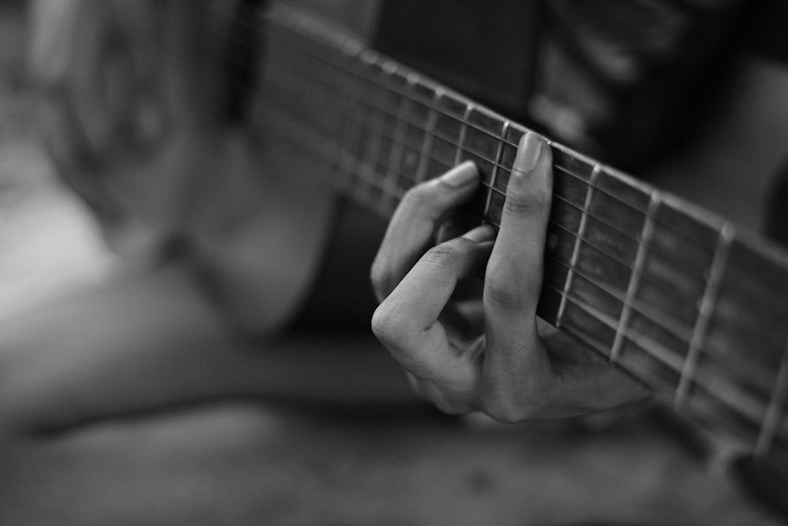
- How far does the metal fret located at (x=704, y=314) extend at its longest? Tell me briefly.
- Probably 4.7 cm.
